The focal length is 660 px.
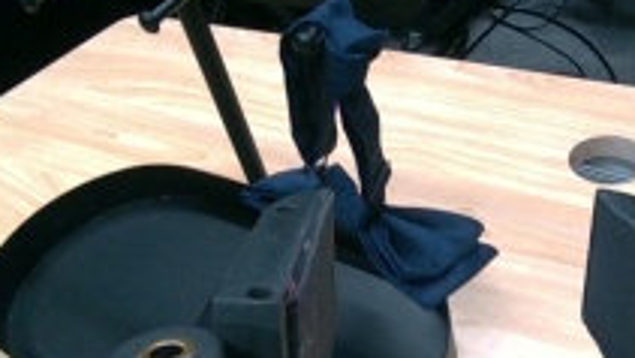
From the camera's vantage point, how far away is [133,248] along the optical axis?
0.441m

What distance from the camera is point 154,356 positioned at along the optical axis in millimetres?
70

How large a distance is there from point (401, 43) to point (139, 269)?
1482 mm

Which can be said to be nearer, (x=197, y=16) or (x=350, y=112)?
(x=350, y=112)

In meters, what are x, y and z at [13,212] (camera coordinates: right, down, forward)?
(-0.221, 0.026, 0.515)

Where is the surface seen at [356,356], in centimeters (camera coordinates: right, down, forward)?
(2.0, 9.0, 32.8)

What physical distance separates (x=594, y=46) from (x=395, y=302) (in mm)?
1522

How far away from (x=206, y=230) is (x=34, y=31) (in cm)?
86.5

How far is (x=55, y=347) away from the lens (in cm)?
39.0

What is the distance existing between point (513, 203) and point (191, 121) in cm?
28.1

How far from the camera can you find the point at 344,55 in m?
0.211

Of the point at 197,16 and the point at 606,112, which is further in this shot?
the point at 606,112

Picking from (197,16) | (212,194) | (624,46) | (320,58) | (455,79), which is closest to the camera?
(320,58)

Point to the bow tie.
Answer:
(395, 227)

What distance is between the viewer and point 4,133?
0.610 metres

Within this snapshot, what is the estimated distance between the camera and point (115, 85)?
633 millimetres

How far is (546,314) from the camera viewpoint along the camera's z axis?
32.0 centimetres

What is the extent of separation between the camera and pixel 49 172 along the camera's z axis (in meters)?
0.545
